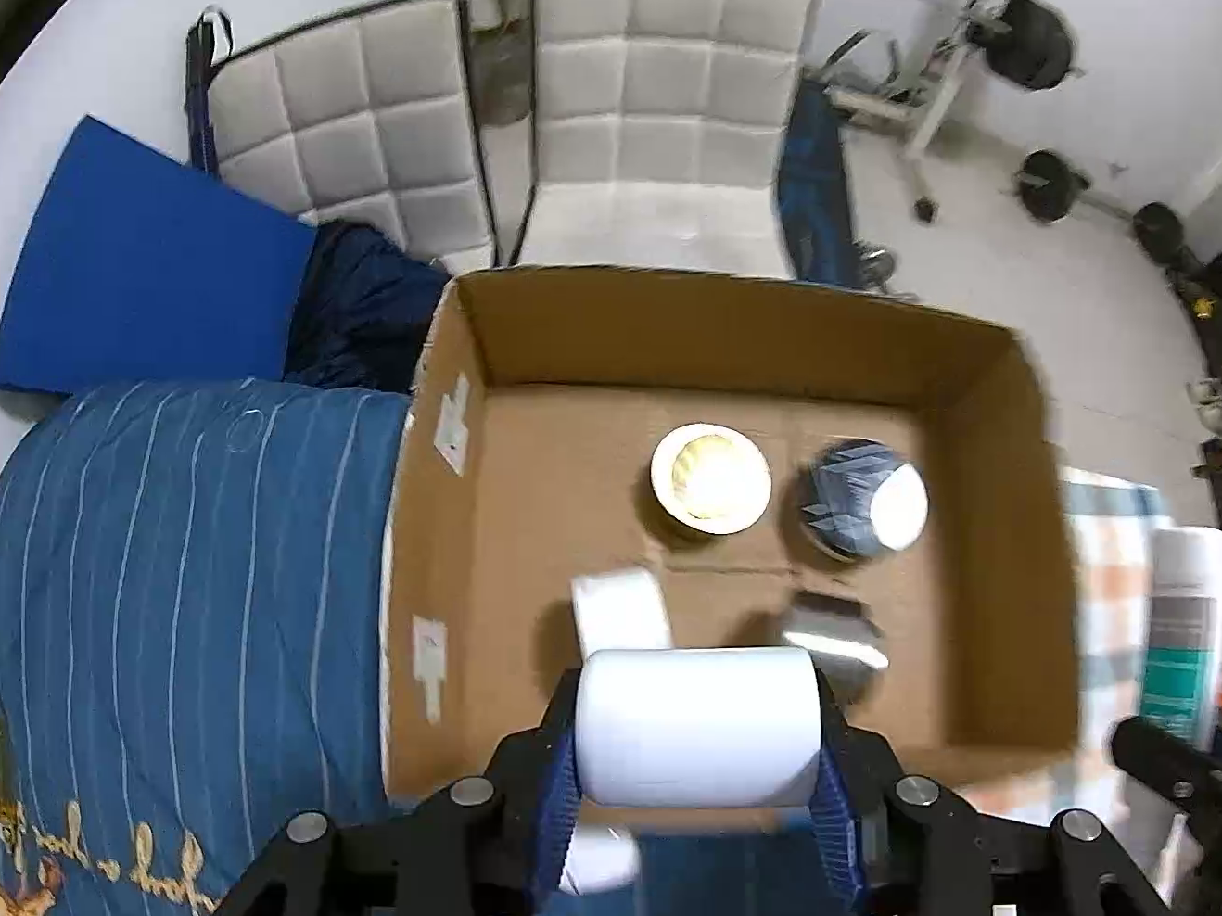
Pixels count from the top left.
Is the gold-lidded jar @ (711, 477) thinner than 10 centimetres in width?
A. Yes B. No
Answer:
A
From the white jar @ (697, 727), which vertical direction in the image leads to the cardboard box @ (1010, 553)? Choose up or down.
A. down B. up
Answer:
B
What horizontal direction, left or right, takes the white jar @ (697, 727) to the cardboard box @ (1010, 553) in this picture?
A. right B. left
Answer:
A
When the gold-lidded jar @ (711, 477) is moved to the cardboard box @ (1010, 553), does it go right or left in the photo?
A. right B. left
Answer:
A
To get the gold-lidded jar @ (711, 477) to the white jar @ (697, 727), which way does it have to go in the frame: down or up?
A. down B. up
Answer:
A
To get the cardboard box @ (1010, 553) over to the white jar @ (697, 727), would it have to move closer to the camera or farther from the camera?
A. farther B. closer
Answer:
B
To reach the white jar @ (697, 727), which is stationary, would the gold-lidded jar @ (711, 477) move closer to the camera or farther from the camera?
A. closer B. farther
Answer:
A
